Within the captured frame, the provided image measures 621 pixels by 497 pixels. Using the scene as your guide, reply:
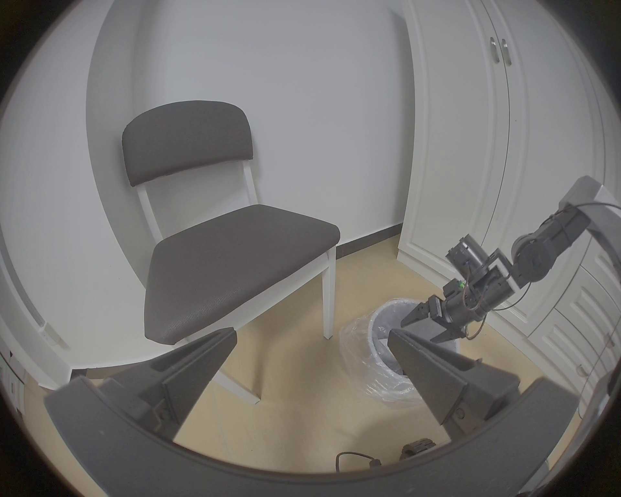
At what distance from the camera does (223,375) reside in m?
0.259

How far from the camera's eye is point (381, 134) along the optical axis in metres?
0.746

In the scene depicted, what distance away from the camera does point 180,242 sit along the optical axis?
0.350 meters

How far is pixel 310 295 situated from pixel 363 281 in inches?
11.24

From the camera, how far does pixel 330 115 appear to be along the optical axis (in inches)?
23.25

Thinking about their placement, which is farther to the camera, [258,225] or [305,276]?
[258,225]

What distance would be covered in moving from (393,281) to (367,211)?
16.78 inches

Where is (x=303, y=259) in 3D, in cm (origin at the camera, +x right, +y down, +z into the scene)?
(-1.2, 1.8, 28.5)

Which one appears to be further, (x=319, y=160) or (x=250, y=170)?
(x=319, y=160)

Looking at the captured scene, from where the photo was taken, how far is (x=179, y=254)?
0.301m

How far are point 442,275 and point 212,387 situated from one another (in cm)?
107.2

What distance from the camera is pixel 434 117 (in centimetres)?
46.5

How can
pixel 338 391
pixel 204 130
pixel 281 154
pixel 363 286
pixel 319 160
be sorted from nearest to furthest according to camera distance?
1. pixel 204 130
2. pixel 338 391
3. pixel 281 154
4. pixel 319 160
5. pixel 363 286

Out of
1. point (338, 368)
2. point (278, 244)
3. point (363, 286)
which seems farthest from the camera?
point (363, 286)

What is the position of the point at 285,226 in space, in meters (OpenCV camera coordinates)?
(-0.056, -0.051, 0.372)

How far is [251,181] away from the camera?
542 millimetres

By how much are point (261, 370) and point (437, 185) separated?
0.987m

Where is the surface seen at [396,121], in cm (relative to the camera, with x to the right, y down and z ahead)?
(49.1, -73.3, 74.4)

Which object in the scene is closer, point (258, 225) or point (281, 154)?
point (258, 225)

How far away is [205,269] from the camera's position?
25.4cm

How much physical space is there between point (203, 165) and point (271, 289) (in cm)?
42.2

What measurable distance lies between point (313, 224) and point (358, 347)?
0.301 metres

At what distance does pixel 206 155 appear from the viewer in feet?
1.305
